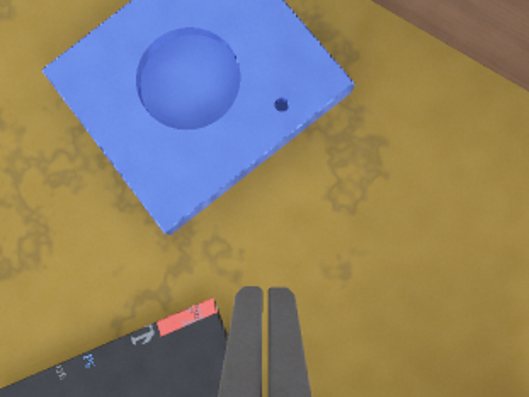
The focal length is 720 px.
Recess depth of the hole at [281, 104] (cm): 0.4
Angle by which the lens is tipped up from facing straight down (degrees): 5
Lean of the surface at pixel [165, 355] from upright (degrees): 71
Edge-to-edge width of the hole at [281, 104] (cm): 0.4
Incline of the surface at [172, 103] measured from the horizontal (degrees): 0
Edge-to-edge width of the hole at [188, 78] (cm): 3.1
